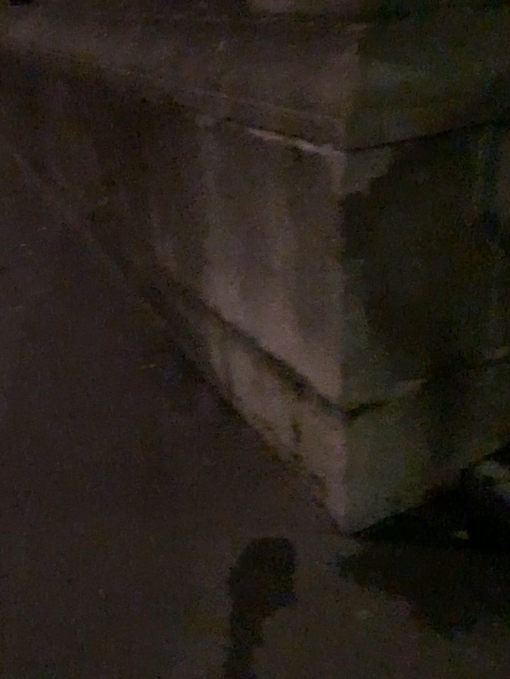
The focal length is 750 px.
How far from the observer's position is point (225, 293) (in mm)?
2012

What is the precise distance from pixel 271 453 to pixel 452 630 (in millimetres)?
660

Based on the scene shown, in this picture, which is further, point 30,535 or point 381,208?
point 30,535

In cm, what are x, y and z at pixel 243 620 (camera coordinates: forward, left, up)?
(157, 2, -59)

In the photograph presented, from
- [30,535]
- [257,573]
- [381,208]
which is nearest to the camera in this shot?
[381,208]

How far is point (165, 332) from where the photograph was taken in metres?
2.59

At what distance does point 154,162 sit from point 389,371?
1069 mm

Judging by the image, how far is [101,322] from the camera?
8.85 ft

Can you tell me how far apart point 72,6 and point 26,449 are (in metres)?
1.90

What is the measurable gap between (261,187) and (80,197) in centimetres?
168

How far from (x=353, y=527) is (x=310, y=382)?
354mm

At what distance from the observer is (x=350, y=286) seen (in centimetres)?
153

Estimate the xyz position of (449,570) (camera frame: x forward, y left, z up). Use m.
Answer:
(1.66, -0.43, -0.51)

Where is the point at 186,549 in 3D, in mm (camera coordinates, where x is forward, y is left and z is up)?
(1756, 161, -495)

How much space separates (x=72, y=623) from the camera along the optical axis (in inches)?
62.4

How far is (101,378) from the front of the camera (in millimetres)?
2391

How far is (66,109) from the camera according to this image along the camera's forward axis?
3.03 metres

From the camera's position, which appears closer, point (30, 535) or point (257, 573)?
point (257, 573)

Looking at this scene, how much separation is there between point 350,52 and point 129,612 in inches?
48.4

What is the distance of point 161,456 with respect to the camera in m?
2.05

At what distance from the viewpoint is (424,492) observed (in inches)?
72.6

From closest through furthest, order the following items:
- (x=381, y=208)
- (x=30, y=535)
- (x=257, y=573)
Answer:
1. (x=381, y=208)
2. (x=257, y=573)
3. (x=30, y=535)
